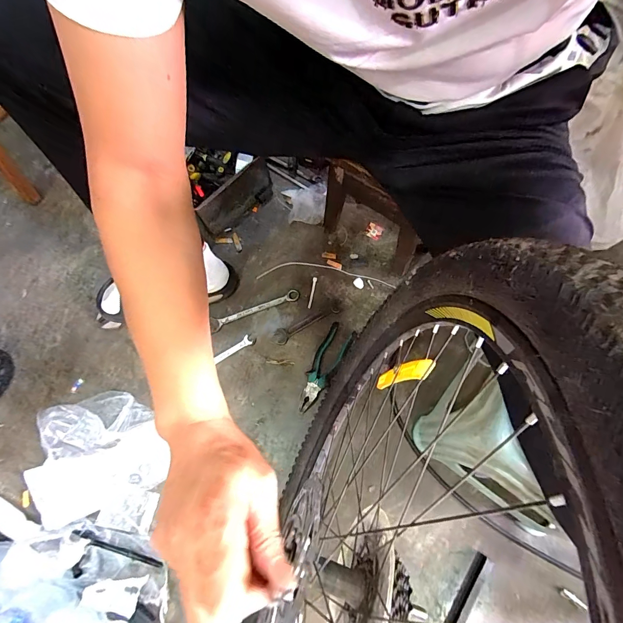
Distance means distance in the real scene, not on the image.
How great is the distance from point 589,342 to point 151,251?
0.295 metres

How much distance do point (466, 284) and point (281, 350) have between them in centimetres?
50.8

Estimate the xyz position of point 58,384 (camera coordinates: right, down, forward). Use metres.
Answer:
(-0.526, 0.151, 0.717)

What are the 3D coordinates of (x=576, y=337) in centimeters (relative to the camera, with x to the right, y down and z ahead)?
(10.8, 1.1, 14.1)

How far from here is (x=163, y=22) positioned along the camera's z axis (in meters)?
0.233

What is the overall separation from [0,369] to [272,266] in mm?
619

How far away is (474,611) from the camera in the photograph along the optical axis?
0.583 m

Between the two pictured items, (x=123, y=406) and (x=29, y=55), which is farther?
(x=123, y=406)

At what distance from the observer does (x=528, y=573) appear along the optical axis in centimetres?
59.9

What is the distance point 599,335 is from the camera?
133mm

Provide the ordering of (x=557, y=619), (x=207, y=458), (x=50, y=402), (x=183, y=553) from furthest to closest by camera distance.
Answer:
(x=50, y=402) → (x=557, y=619) → (x=207, y=458) → (x=183, y=553)

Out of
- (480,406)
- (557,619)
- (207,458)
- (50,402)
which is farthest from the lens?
(50,402)

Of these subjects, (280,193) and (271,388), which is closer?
(271,388)

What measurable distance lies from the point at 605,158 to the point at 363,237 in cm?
52.9

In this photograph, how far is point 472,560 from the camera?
1.985 feet

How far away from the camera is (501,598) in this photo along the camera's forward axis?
0.591 m

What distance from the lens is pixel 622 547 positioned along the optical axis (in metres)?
0.105

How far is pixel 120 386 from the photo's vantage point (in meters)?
0.724

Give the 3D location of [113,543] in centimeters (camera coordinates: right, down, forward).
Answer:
(-36.1, 42.2, 62.7)

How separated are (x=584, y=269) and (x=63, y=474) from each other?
79.0 cm

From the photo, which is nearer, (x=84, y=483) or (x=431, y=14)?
(x=431, y=14)

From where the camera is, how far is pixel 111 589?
58.1cm

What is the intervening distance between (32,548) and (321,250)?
0.767 metres
